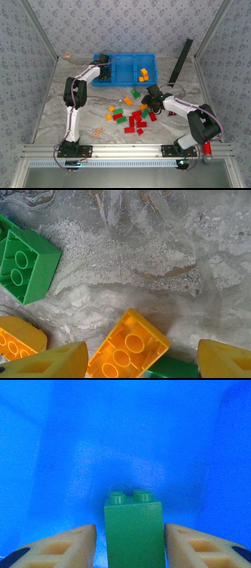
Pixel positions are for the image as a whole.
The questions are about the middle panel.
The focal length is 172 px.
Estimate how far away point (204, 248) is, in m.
0.10
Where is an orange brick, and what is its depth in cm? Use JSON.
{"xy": [127, 350], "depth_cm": 10.8}
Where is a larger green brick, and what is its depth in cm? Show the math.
Pixel: (26, 264)
Edge pixels: (15, 297), (37, 234)
Span in the image = √((37 − 15)² + (297 − 234)²) = 67 px
True span ≈ 5.2 cm
Distance from the camera = focal length × true span / span in the image = 172 × 5.2 / 67 = 13.3 cm
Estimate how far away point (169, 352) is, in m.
0.12
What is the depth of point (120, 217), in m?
0.11
